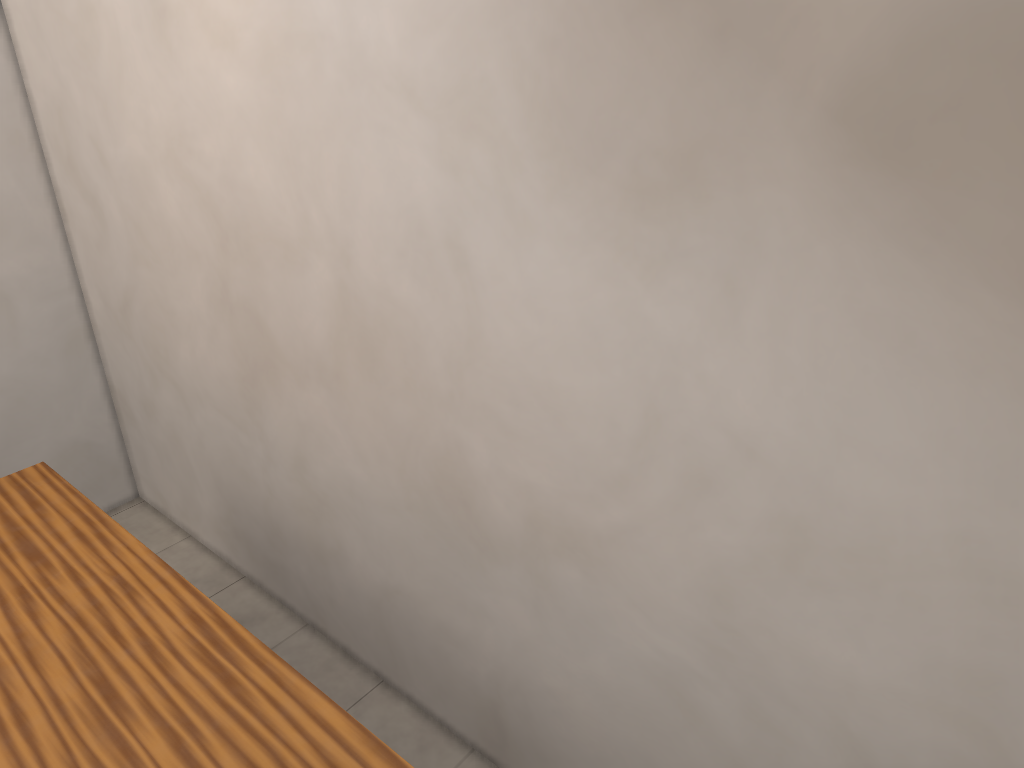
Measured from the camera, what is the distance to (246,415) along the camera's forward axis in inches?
94.06

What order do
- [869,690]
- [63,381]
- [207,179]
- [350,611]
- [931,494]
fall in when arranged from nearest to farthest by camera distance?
[931,494] → [869,690] → [207,179] → [350,611] → [63,381]

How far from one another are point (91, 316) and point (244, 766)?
2241mm

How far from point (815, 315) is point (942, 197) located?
0.743 feet

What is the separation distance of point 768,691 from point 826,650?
176mm

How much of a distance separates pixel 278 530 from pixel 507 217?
1.614 meters

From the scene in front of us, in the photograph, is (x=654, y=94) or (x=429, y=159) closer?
(x=654, y=94)

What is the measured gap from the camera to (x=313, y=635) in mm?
2606

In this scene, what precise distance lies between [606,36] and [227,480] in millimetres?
2118

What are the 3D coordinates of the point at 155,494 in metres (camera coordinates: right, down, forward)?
(-1.551, 0.481, 3.222)

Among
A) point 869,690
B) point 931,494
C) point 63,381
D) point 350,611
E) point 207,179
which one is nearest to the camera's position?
point 931,494

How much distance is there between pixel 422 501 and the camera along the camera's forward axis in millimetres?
1914

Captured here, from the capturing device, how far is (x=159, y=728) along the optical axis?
4.617ft

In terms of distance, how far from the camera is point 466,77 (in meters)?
1.342

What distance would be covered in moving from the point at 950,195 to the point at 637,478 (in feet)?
2.344

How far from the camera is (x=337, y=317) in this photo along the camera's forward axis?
1.869 m

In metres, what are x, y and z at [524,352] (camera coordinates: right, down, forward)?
(0.025, -0.063, 1.492)

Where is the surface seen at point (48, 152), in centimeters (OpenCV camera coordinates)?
(-166.9, -83.4, 266.7)

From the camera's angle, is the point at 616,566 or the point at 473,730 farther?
the point at 473,730

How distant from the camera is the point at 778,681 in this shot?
53.93 inches

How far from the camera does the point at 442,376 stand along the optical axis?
168.4cm

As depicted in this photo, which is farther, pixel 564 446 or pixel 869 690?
pixel 564 446

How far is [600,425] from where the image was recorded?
1.430 metres
